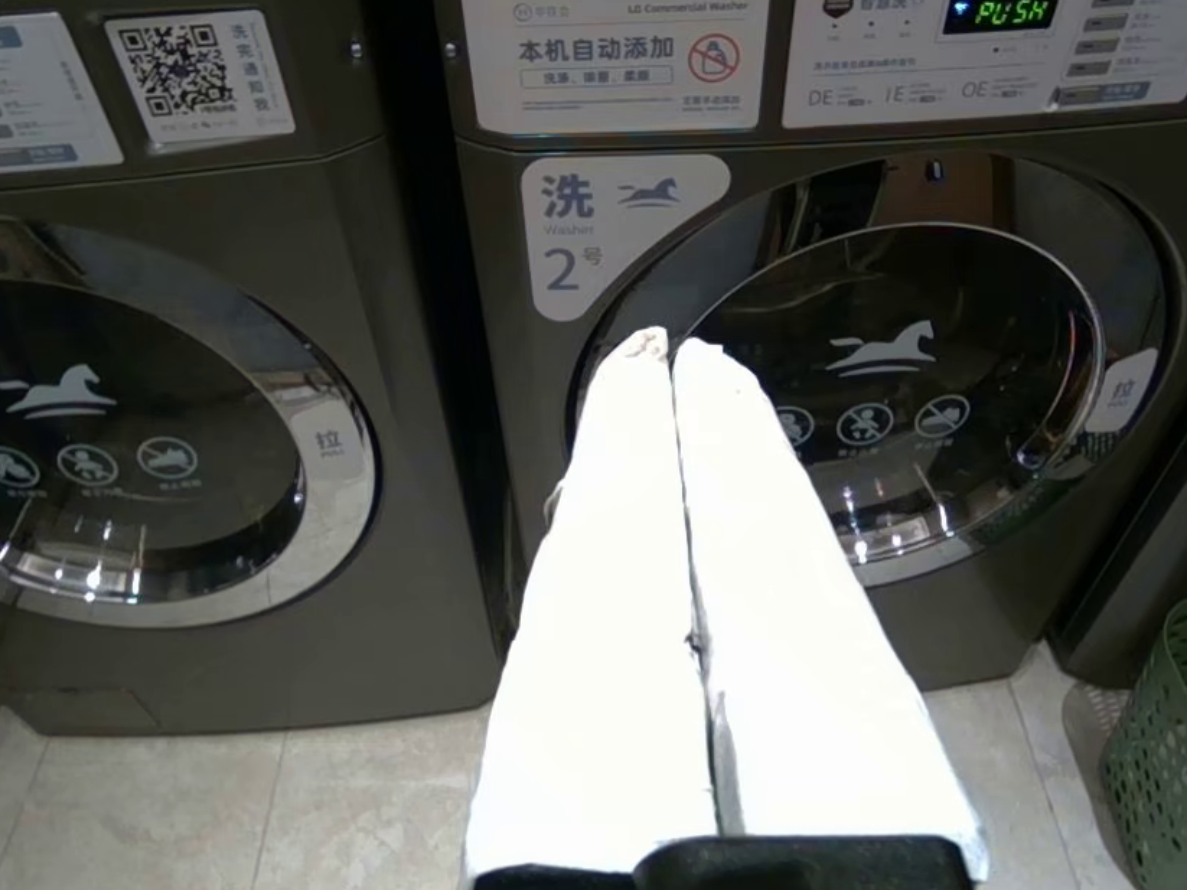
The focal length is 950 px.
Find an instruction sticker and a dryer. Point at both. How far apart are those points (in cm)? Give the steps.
Instruction sticker: pixel (605, 55), depth: about 62.4 cm
Dryer: pixel (912, 152), depth: about 68.2 cm
Difference in the image plane: about 22.6 cm
Depth difference = 68.2 - 62.4 = 5.8 cm
Straight-line distance = sqrt(difference in the image plane^2 + depth difference^2) = sqrt(22.6^2 + 5.8^2) = 23.3 cm
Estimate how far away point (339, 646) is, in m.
1.167
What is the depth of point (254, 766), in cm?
129.3
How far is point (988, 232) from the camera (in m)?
0.750
